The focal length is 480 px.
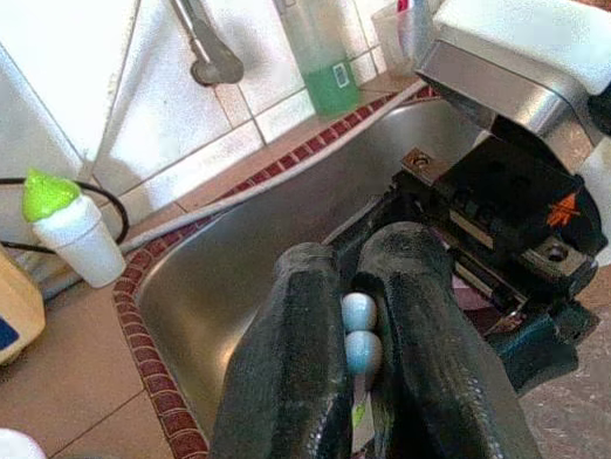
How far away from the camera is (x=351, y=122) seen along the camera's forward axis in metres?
0.556

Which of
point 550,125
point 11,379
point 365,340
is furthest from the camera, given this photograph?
point 11,379

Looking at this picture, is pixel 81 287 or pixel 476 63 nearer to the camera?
pixel 476 63

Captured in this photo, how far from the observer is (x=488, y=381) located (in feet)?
0.195

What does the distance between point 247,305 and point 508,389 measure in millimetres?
455

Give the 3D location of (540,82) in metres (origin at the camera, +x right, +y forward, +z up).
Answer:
(0.048, 0.095, 0.030)

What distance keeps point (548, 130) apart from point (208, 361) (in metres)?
0.402

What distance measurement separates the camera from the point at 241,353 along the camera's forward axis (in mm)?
67

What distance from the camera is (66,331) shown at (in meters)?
0.390

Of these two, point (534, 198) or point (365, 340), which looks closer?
point (365, 340)

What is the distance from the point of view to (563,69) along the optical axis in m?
0.093

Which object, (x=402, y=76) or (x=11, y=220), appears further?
(x=402, y=76)

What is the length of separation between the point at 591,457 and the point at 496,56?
15.6 centimetres

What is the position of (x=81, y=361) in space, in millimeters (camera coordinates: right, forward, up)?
(-166, 349, -98)

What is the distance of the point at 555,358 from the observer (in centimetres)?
14.7

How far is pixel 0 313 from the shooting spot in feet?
1.112

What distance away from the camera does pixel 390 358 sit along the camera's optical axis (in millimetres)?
67

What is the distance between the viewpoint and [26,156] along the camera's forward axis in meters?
0.460

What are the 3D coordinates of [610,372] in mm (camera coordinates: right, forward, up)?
(130, 195, -61)

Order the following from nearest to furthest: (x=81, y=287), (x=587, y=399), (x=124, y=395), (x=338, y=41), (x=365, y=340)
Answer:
(x=365, y=340), (x=587, y=399), (x=124, y=395), (x=81, y=287), (x=338, y=41)

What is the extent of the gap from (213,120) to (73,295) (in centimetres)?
24.6

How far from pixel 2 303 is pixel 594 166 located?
374 millimetres

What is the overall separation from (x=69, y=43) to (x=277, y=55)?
0.231 m
